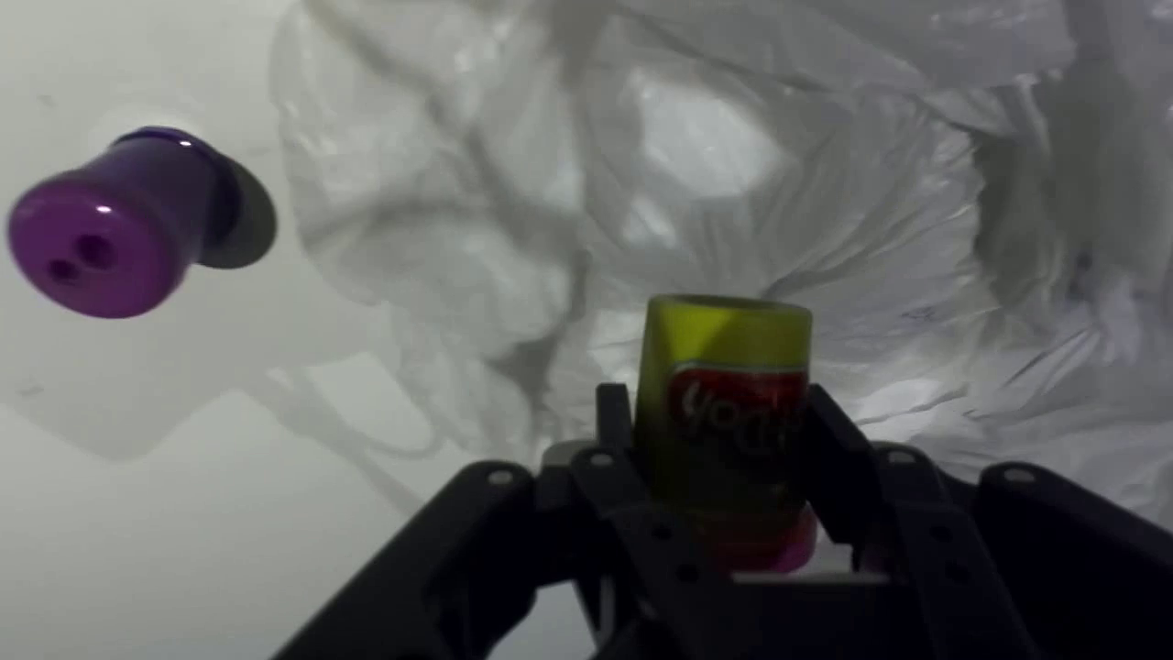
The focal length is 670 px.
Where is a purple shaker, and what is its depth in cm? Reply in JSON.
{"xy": [132, 216], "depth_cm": 19.5}
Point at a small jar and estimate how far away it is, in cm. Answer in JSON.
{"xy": [724, 412], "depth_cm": 14.9}
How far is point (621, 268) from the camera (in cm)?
27.2
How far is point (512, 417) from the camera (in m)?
0.312
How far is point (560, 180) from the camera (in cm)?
25.2
